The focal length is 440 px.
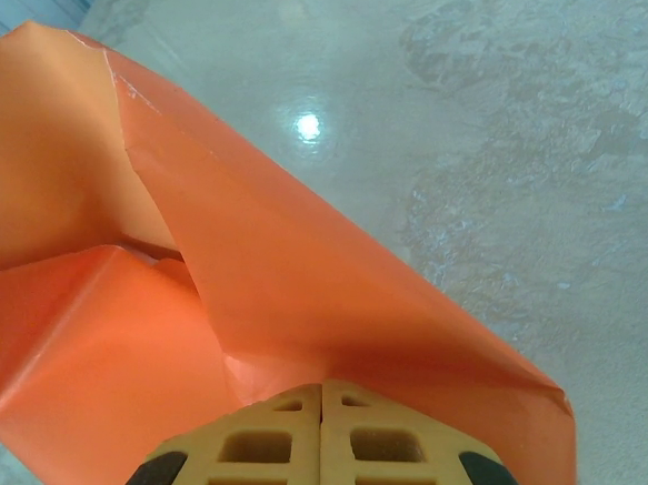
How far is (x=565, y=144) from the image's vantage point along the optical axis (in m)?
0.251

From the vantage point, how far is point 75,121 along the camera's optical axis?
8.8cm

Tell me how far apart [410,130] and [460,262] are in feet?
0.331

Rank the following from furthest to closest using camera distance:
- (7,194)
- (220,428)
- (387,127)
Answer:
(387,127) > (7,194) > (220,428)

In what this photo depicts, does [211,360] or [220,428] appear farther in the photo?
[211,360]

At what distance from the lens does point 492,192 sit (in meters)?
0.257

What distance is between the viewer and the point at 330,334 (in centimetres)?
8.5

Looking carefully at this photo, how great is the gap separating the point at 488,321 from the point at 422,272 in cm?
4.5

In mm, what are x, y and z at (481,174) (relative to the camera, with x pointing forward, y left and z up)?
(264, -95, 41)

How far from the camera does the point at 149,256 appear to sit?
11.7cm

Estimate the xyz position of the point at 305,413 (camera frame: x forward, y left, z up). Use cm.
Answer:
(7.6, 0.3, -3.0)

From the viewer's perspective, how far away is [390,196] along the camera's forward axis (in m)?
0.283

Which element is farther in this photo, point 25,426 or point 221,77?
point 221,77

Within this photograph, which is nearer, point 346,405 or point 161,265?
point 346,405

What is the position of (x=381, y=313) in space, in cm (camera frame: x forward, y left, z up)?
(7.9, -1.0, -1.3)

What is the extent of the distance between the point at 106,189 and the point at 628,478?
22.9 centimetres

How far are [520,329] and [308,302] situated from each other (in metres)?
0.179

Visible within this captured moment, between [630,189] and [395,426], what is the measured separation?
22.3 cm

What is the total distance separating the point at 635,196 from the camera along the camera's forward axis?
22.5 centimetres

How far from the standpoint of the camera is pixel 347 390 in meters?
0.086

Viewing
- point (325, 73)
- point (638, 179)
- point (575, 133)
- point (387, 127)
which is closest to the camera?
point (638, 179)

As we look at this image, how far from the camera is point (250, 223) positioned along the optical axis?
76mm

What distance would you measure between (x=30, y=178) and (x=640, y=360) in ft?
0.799
